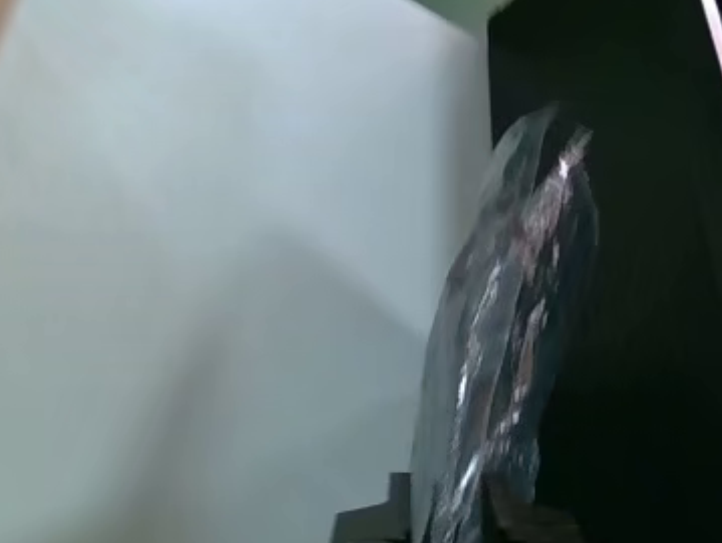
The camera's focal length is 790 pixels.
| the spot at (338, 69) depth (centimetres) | 41.4 |
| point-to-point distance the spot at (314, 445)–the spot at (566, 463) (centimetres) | 11.0 |
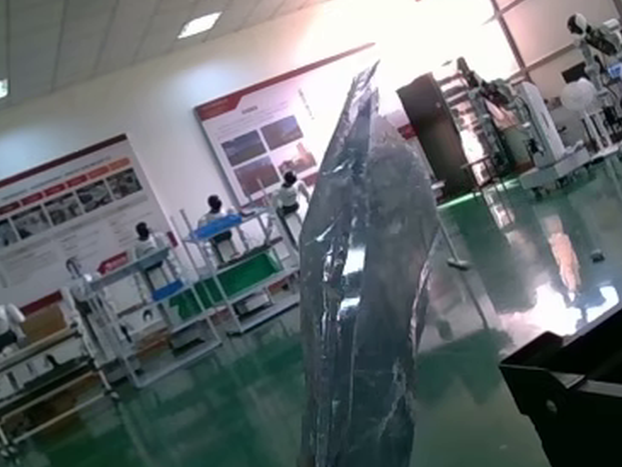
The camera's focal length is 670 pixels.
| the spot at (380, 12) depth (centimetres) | 952.9 |
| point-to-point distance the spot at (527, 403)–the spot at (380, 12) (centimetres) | 962.3 |
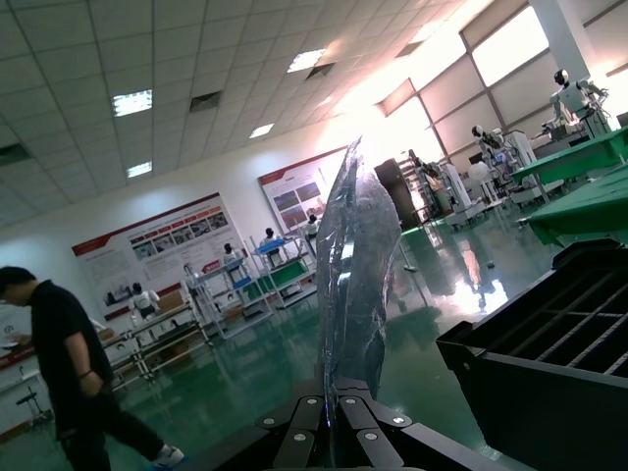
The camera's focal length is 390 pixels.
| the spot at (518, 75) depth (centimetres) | 710.5 |
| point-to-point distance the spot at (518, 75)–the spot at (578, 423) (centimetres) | 826.0 |
